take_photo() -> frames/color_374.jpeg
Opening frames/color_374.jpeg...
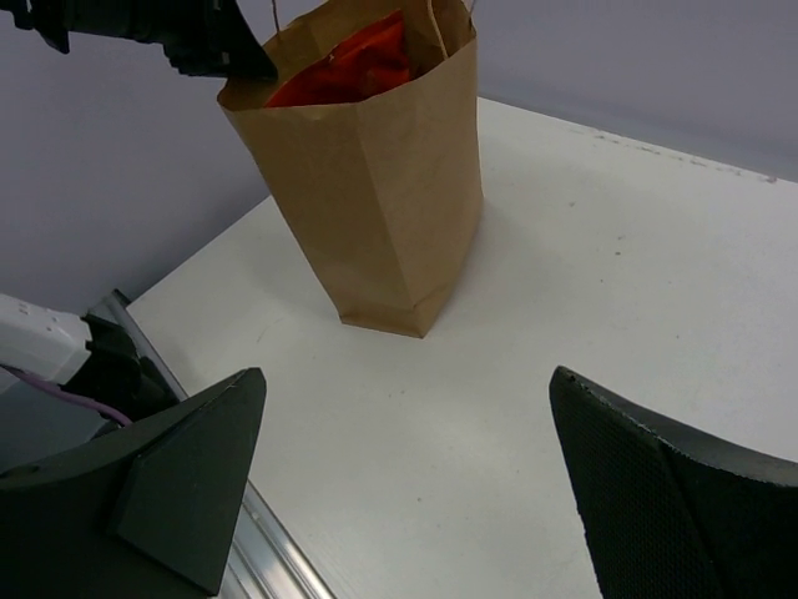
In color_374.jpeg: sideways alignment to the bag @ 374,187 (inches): left by 1.1
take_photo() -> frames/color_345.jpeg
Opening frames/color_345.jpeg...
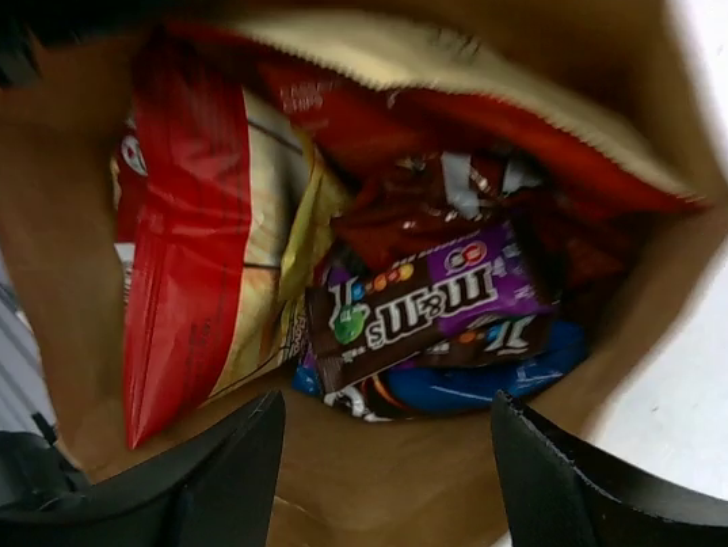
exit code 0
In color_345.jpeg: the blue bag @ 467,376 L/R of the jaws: right
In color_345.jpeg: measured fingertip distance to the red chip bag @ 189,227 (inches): 4.5
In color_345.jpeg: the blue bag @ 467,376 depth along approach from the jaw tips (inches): 2.5
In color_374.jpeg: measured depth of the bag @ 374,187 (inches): 16.8
